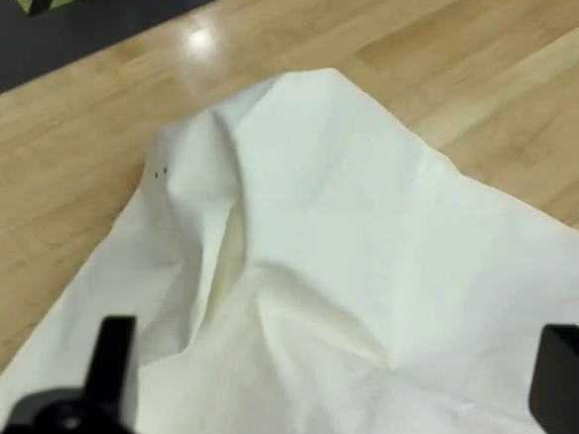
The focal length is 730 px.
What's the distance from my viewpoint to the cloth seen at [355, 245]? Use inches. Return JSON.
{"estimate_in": 18.0}
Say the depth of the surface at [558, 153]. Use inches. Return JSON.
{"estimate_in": 24.3}
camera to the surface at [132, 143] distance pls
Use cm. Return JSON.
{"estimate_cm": 51.9}
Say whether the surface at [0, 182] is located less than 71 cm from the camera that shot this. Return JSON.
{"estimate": true}
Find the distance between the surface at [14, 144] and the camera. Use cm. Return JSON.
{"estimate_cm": 49.7}
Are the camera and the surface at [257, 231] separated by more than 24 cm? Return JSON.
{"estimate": true}
